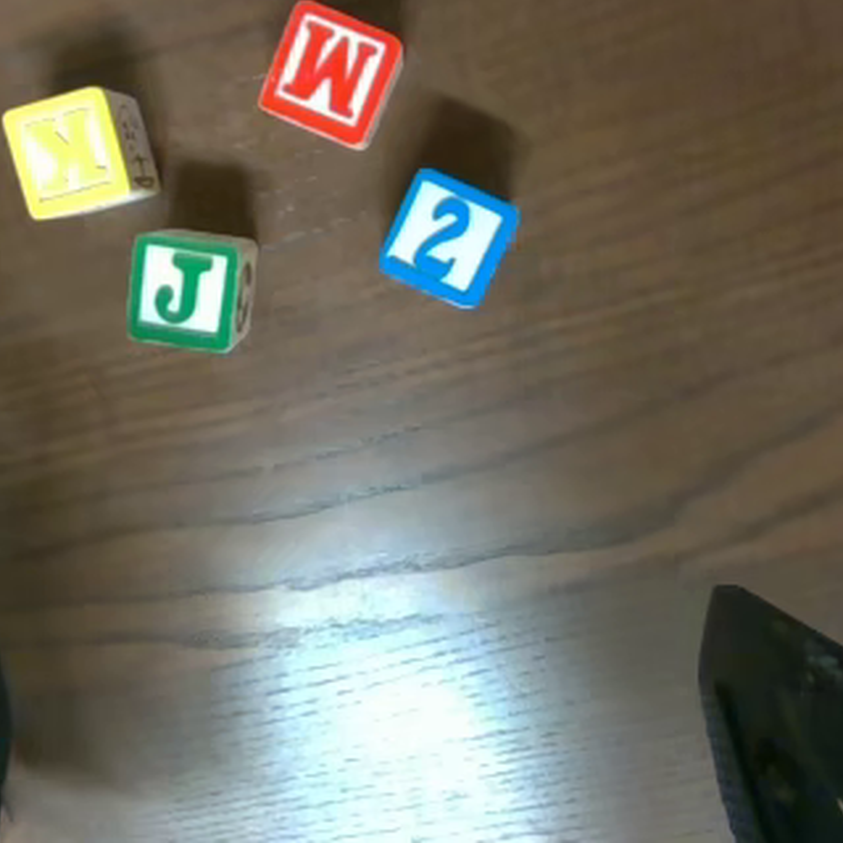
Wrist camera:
Q: I want to know how far the yellowish cube at [77, 133] is from the green cube at [193, 267]. (in inches)
A: Somewhere around 1.9 inches.
Q: Quick check: width of the yellowish cube at [77, 133] (inches)?
A: About 1.5 inches.
Q: Determine the physical width of the green cube at [193, 267]. (in inches)
A: 1.3 inches wide.
